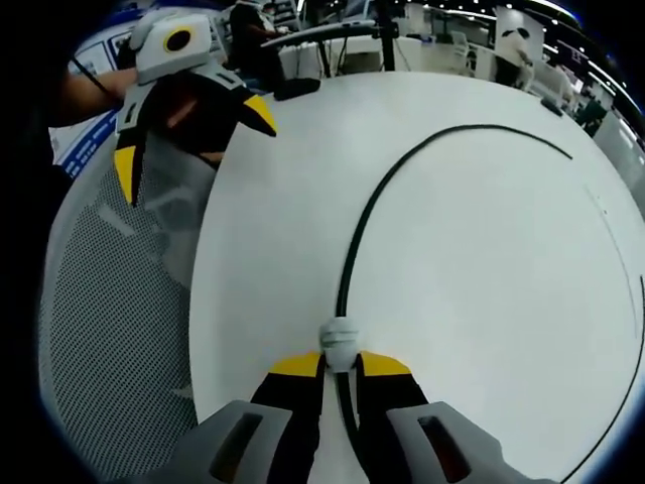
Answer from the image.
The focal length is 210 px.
**Question:** Estimate the distance between the camera and point (370, 86). Measure in millimeters. A rough figure will do.
**Answer:** 329

**Question:** From the camera's viewpoint, is point (340, 284) closer in than point (200, 202)?
**Answer:** Yes.

**Question:** Am I right that point (389, 190) is closer to the camera than point (487, 375), or not?
**Answer:** No.

**Question:** Need depth of point (457, 368) from the camera. Measure in millimeters. A rough figure will do.
**Answer:** 105

**Question:** How far does the camera sit from point (316, 173)? Measure in millimeters. A rough figure will do.
**Answer:** 208

